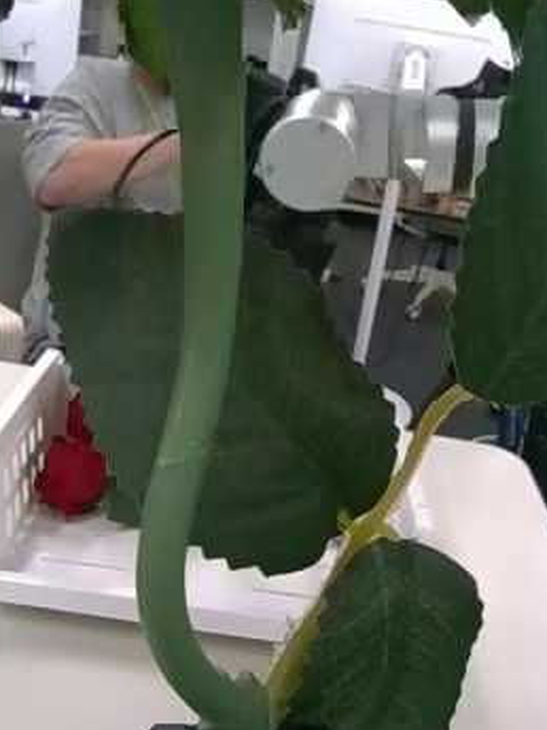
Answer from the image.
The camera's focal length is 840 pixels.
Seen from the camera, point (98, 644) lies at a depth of 64 cm.
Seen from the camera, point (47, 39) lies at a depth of 290 cm.
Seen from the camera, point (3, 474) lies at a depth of 69 cm.
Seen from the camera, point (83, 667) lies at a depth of 62 cm.
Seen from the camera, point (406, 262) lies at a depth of 443 cm.
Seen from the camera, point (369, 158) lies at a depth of 62 cm.
